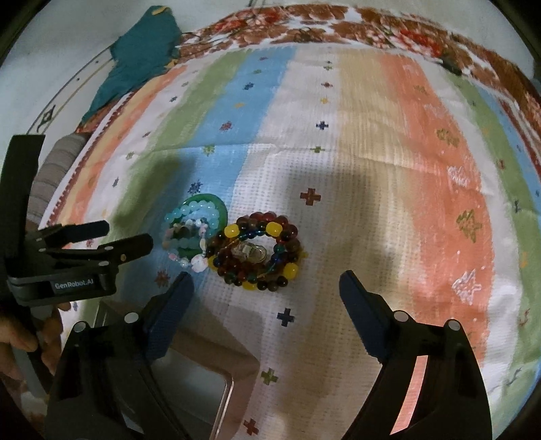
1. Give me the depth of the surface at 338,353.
5.5 inches
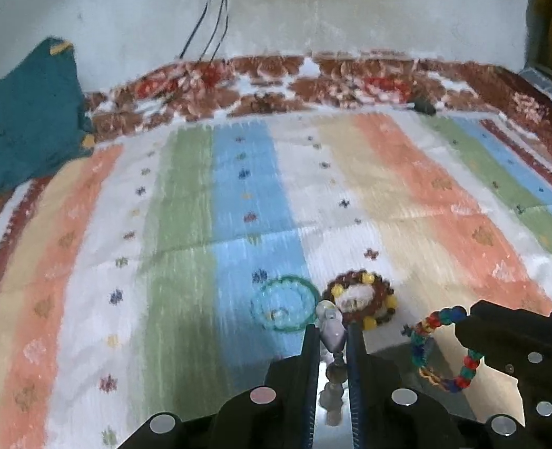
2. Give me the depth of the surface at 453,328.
12.0 inches
